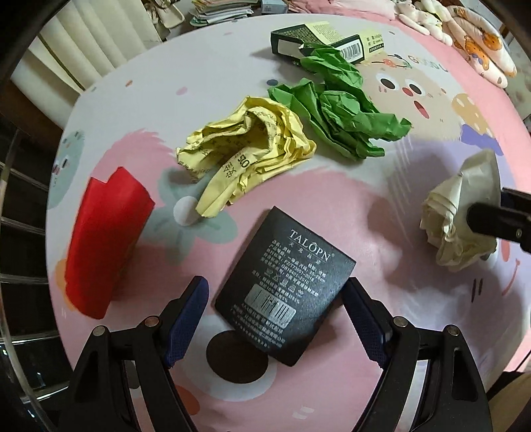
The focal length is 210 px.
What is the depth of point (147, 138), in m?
0.15
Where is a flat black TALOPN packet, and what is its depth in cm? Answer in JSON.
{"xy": [285, 289], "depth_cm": 11.2}
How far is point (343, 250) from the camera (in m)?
0.12
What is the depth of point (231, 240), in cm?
12.7
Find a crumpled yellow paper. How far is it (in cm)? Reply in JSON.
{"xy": [245, 149], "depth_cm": 10.1}
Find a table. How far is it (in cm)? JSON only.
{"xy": [343, 382], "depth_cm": 10.6}
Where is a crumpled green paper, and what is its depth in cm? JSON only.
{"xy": [341, 110], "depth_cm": 10.4}
